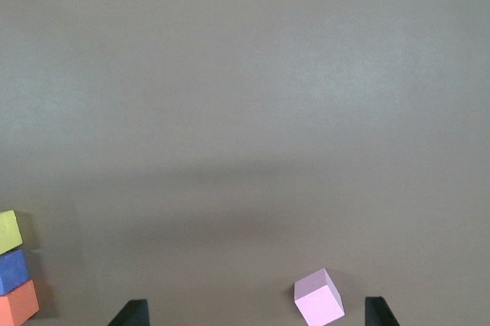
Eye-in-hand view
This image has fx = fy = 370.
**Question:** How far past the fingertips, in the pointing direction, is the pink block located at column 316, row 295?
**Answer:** approx. 395mm

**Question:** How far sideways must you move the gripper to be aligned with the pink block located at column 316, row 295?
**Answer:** right: 69mm

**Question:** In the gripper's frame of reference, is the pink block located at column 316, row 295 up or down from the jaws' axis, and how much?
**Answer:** down: 186mm

